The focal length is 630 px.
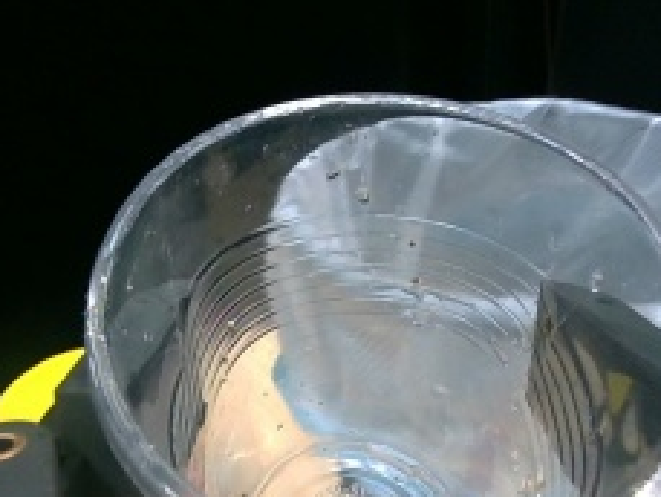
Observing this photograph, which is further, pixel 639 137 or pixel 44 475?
pixel 639 137

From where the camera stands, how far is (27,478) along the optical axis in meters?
0.061

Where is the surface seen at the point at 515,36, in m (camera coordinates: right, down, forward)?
(0.439, -0.504, 1.538)

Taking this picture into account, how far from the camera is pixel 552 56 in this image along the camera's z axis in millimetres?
1535

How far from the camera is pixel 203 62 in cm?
117.1

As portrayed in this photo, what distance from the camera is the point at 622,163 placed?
1.197 ft

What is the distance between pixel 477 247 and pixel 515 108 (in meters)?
0.285

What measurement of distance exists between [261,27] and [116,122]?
1.147 ft

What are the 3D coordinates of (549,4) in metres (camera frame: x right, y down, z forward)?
(0.518, -0.576, 1.532)

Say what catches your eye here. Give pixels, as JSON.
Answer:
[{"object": "clear plastic cup", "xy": [394, 371]}]

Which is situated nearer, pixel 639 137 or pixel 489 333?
pixel 489 333

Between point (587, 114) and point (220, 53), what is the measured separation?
94.0 cm

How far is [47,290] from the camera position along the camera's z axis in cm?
108.8

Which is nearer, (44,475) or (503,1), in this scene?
(44,475)

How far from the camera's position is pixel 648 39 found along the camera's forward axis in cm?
142.0

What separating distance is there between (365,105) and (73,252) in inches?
42.88

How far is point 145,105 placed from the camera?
1.113 metres

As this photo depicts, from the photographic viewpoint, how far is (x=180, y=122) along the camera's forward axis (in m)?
1.173
